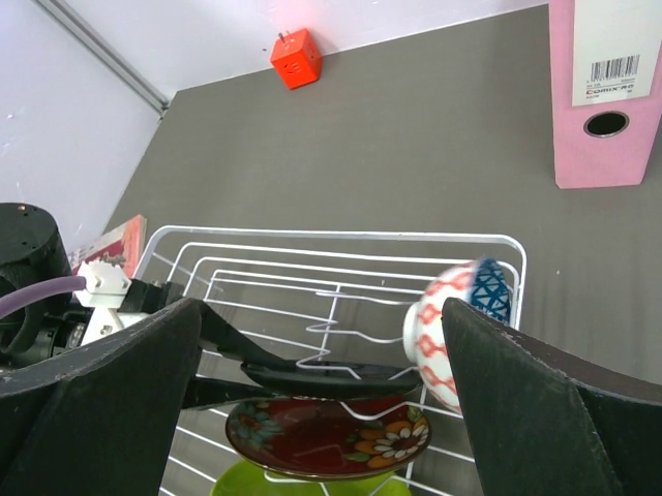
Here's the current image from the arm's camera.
Operator: What forward advance puts the fingertips level with the patterned bowl at column 477, row 283 (cm)? Roughly is fine.
Robot: 9 centimeters
Operator: left or right for the lime green plate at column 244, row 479
Robot: left
Operator: Exercise: find the lateral displacement from the fingertips to the patterned bowl at column 477, row 283. In cm, please. Roughly is fine.
Robot: right: 11 centimeters
